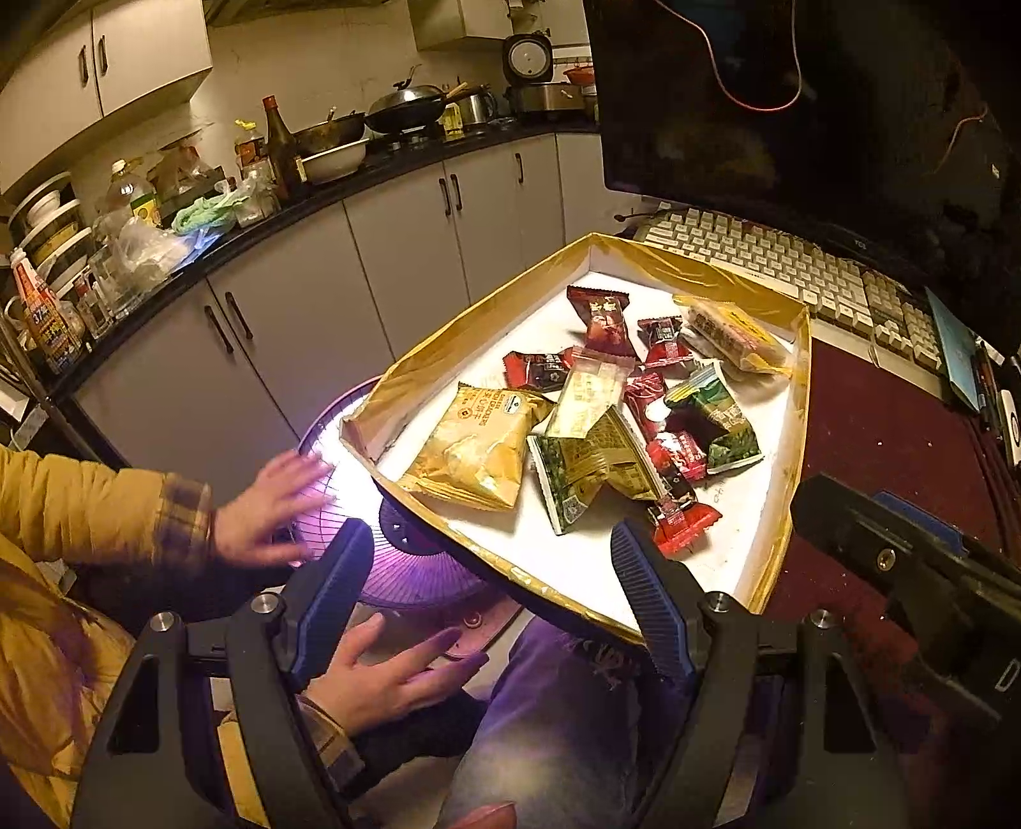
i wonder if the gold cracker bag seen at (x=469, y=462) is wider than 0.1 m
Options: Yes | No

No

Need the closer of the green packet seen at (x=703, y=407) and the dark red packet seen at (x=540, y=372) to the camera.
Options: the green packet | the dark red packet

the green packet

Give the depth of the tray seen at (x=529, y=315) relative to the camera.
Options: 0.17 m | 0.33 m

0.33 m

